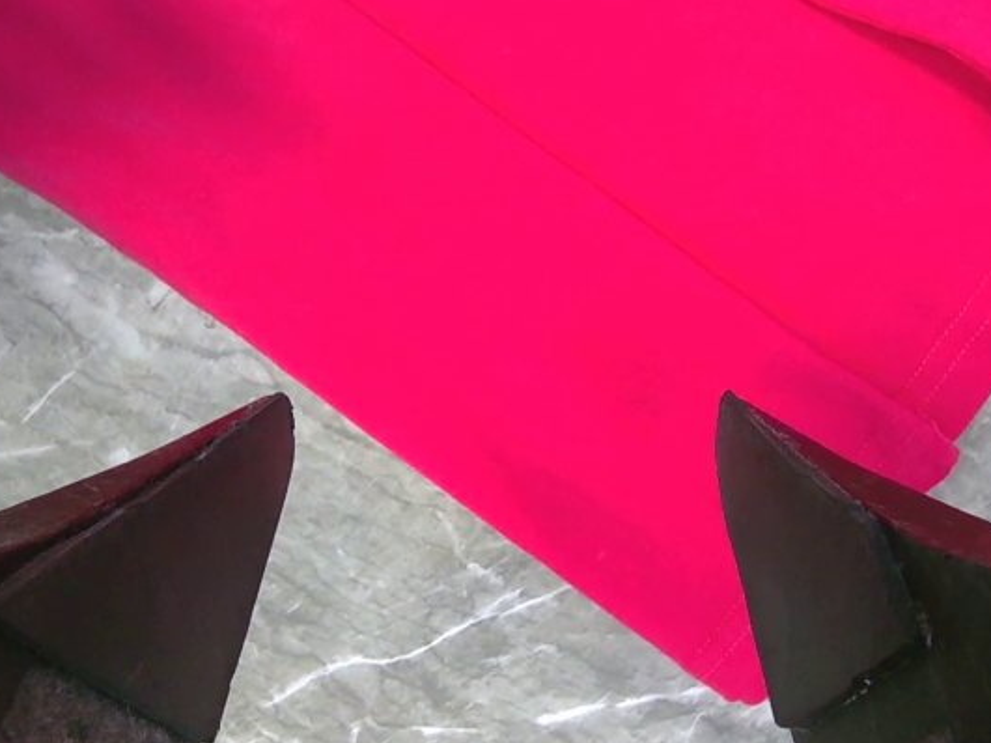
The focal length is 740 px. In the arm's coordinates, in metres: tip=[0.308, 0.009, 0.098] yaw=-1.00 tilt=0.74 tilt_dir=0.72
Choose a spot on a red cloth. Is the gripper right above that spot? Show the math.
Red cloth: at (514, 161)
Going straight down, the gripper lands at: (548, 346)
Offset right in the picture ≈ -0.011 m
Offset up in the picture ≈ 0.057 m
Picture right, in the arm's axes = (cos(yaw), sin(yaw)) = (cos(-1.00), sin(-1.00)) = (0.540, -0.841)
Picture up, in the arm's axes = (-sin(yaw), cos(yaw)) = (0.841, 0.540)
Move = offset right * picture right + offset up * picture up = -0.011 * (0.540, -0.841) + 0.057 * (0.841, 0.540) = (0.042, 0.040) m
Goal = tip + move = (0.308, 0.009) + (0.042, 0.040) = (0.350, 0.049) m
Length of the move = sqrt(0.042^2 + 0.040^2) = 0.058 m
Lined up (within 0.02 m)? 0.058 >= 0.02, so no
